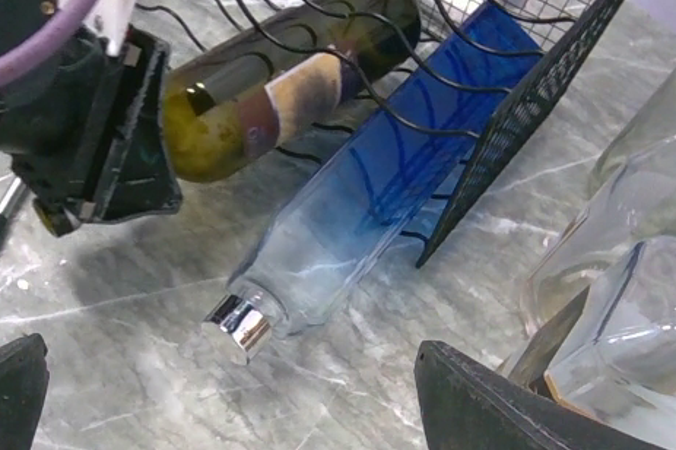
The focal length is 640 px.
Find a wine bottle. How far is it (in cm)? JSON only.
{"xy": [264, 86], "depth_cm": 38.9}
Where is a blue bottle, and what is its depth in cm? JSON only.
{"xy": [397, 164], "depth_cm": 41.0}
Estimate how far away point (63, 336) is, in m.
0.40
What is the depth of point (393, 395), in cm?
38.9
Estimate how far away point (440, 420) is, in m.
0.13
